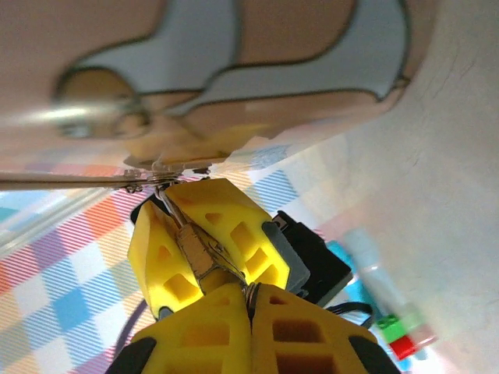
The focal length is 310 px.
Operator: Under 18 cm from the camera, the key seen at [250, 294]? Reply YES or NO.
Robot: YES
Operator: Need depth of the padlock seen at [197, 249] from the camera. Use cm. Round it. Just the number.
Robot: 10
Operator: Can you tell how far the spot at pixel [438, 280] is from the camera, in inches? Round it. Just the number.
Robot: 9
